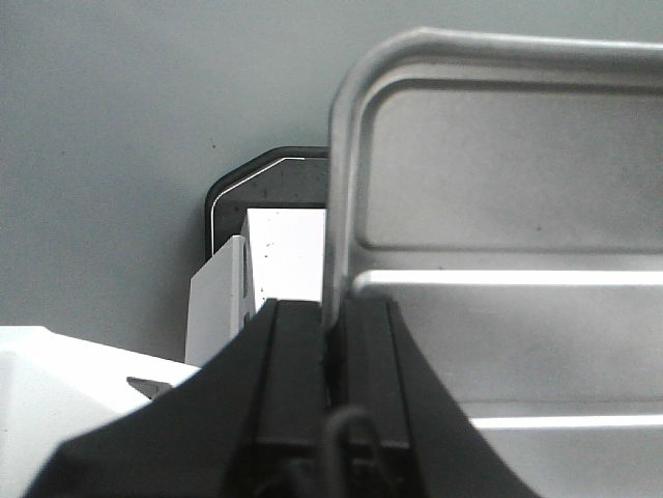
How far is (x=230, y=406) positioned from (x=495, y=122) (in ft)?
0.259

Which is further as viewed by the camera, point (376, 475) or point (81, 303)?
point (81, 303)

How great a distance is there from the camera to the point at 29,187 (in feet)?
3.266

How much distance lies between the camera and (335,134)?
0.109 metres

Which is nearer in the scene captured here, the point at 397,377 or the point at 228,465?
the point at 228,465

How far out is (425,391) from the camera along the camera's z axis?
3.32 inches

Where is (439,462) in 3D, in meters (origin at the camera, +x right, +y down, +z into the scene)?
(0.015, 0.030, 0.067)

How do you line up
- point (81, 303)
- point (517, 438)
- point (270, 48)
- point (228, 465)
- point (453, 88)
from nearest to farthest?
point (228, 465)
point (453, 88)
point (517, 438)
point (270, 48)
point (81, 303)

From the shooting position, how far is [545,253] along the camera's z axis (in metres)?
0.121

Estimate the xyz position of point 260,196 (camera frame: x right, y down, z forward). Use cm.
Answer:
(-10.9, -5.7, 89.9)

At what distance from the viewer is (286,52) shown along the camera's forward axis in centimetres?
91.0

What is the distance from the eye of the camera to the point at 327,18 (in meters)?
0.948

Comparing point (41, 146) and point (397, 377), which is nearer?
point (397, 377)

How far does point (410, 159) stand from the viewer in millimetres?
112

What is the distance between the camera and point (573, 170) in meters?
0.114

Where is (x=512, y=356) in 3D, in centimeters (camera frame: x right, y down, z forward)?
(4.9, 3.3, 13.1)

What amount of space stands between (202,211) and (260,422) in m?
0.931

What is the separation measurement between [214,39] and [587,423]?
0.872 meters

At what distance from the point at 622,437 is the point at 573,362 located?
38mm

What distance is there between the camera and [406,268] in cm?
12.2

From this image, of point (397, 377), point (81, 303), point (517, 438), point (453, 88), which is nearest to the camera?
point (397, 377)

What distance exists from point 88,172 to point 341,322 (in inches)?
36.30

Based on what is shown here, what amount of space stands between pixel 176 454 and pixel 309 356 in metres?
0.037
